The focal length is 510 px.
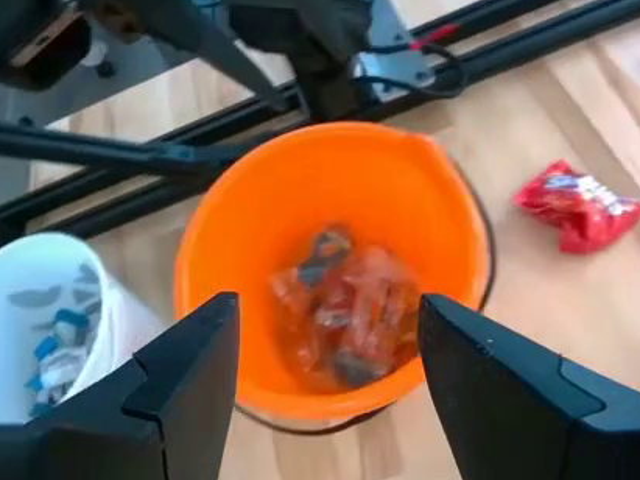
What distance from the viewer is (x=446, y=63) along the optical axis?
444 mm

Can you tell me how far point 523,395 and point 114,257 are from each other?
46.8 centimetres

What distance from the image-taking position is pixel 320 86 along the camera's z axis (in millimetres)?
418

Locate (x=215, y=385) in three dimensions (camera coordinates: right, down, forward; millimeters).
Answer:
(-16, 23, 79)

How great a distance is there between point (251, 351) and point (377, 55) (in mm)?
293

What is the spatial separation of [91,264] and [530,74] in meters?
0.390

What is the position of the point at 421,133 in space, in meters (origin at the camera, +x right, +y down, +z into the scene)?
(0.088, -0.093, 0.446)

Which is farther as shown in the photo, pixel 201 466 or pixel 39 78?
pixel 39 78

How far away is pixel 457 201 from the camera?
0.854 feet

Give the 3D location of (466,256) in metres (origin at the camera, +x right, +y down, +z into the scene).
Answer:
(0.071, 0.008, 0.250)

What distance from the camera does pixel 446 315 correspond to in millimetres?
95

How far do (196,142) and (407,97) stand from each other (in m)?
0.206

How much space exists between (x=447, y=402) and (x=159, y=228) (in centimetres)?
42.8

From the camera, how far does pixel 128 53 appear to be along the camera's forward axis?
1.910 m

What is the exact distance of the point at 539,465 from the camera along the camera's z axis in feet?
0.226

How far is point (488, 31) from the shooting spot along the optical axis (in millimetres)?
469

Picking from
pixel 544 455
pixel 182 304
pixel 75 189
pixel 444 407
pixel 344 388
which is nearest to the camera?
pixel 544 455

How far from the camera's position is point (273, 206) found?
0.332 m

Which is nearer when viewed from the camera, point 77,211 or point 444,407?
point 444,407

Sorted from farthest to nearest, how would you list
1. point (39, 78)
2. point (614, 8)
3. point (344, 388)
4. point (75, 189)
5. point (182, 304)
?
point (75, 189), point (614, 8), point (344, 388), point (182, 304), point (39, 78)

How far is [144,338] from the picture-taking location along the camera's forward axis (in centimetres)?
36.8

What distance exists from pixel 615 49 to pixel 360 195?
0.888 ft

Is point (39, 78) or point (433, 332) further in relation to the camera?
point (39, 78)
